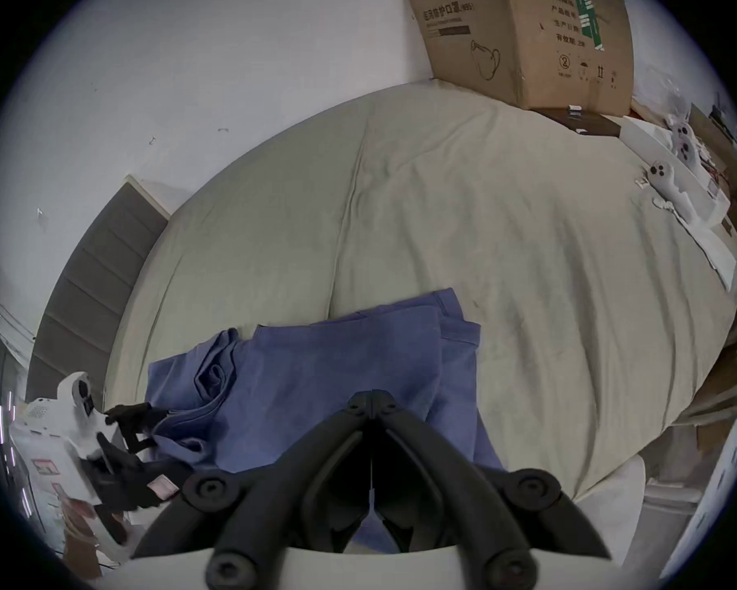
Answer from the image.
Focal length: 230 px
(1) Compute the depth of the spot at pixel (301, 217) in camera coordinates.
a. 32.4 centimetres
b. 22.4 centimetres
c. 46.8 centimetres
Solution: a
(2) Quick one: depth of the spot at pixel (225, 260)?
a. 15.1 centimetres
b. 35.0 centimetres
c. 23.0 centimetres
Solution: b
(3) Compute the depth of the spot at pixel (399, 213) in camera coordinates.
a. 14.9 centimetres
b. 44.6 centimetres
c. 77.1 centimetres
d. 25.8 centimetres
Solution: d
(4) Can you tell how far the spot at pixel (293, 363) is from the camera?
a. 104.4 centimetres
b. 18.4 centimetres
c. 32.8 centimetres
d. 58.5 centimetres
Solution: b
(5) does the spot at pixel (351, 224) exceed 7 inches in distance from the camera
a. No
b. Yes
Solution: b
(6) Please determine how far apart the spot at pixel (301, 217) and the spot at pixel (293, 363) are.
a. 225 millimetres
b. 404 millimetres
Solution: a
